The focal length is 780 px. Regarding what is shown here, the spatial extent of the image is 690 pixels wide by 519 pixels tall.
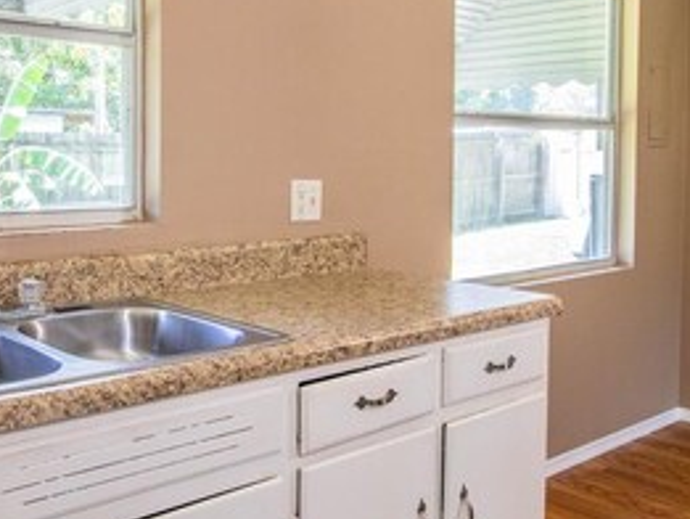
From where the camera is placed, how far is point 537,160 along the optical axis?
10.9 ft

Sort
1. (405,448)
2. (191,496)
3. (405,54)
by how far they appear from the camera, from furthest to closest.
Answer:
(405,54) → (405,448) → (191,496)

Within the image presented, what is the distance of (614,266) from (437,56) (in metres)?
1.48

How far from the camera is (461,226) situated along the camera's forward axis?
116 inches

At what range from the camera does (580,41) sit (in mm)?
3486

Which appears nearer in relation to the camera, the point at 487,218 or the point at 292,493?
the point at 292,493

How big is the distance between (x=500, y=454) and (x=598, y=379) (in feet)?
5.79

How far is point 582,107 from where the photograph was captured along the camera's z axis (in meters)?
3.51

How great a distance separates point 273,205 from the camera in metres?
2.13

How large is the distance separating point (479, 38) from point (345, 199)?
0.98 m

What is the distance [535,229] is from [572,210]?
292 mm

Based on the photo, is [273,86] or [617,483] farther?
[617,483]

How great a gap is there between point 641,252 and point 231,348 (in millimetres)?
2777

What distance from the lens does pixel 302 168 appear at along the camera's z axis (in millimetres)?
2209

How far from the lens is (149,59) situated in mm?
1825

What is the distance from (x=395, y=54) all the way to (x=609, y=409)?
1931 mm

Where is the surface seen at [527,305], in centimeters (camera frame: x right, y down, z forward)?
(39, 10, 194)

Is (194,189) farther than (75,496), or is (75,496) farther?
(194,189)

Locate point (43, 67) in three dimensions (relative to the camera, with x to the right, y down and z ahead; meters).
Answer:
(-0.69, -0.44, 1.68)

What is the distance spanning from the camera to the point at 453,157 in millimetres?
2780

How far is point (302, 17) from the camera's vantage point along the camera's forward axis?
2159mm

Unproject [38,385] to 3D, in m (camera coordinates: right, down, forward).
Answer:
(-0.44, 0.19, 1.09)

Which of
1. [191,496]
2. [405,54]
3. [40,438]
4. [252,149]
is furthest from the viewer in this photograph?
[405,54]
